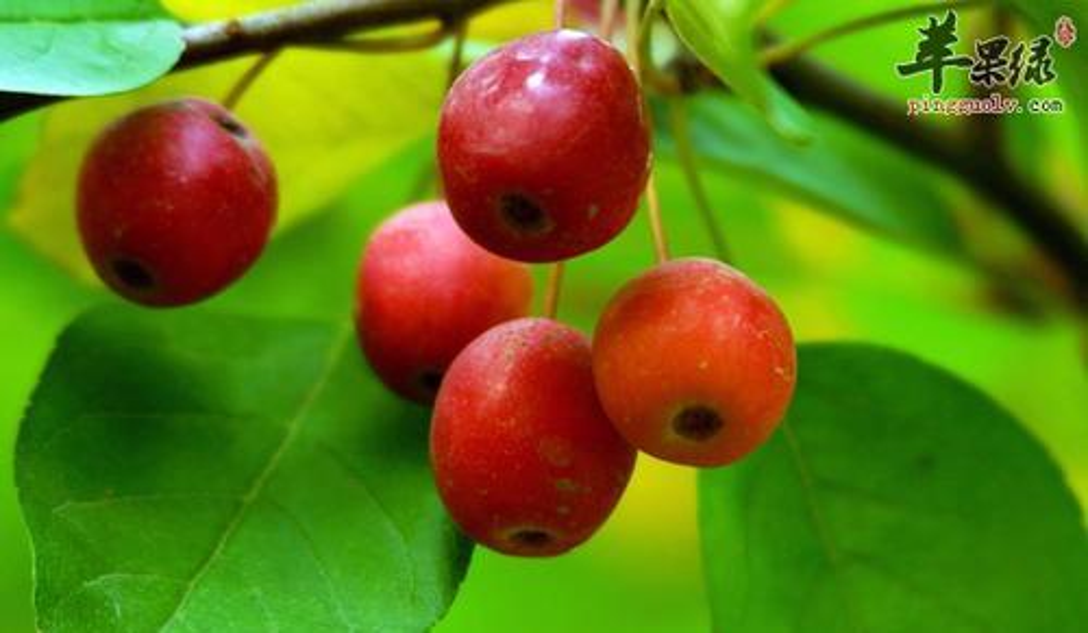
the cluster of crabapples max extent	2.3 in
the red crabapple fruit at 527,440 - width	0.7 in
the red crabapple fruit at 527,440 camera distance	8.3 in
